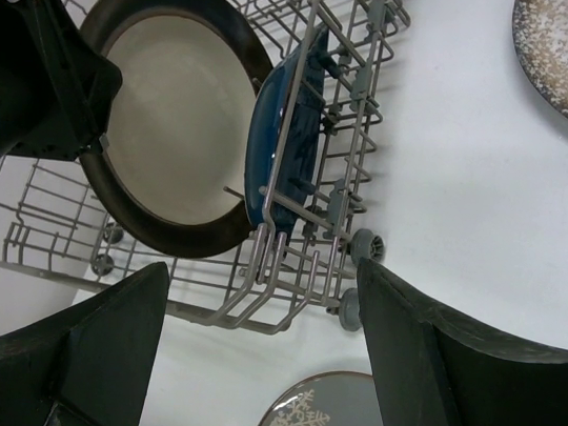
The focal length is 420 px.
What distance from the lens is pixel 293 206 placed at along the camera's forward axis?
27.0cm

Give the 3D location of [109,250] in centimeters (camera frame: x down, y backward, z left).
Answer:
(6.1, -66.1, 28.0)

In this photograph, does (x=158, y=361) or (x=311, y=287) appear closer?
(x=311, y=287)

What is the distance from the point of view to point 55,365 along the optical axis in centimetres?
7.4

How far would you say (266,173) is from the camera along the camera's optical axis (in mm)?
277

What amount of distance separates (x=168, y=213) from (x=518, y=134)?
28.3 cm

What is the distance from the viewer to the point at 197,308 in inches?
11.12

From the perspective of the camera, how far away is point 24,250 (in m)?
0.618

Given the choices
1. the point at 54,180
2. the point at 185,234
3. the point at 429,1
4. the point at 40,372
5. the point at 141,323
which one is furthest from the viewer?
the point at 54,180

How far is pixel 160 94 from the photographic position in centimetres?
33.0

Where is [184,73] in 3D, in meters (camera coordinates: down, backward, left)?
(-0.117, -0.345, 0.083)

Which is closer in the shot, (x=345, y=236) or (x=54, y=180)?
(x=345, y=236)

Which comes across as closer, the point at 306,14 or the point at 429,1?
the point at 429,1

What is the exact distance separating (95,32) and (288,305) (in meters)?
0.284

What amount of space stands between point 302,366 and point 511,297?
18.6 centimetres

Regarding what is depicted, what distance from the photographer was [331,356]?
14.30 inches

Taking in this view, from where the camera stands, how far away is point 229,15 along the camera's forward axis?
0.355 m

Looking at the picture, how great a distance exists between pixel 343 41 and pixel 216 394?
1.190 feet

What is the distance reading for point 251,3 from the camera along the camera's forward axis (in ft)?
2.087

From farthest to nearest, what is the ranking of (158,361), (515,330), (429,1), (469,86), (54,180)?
(54,180)
(158,361)
(429,1)
(469,86)
(515,330)

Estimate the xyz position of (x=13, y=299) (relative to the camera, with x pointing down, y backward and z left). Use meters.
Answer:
(0.145, -0.681, 0.454)

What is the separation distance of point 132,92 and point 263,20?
1.175 ft

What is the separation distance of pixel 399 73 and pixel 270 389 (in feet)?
1.108
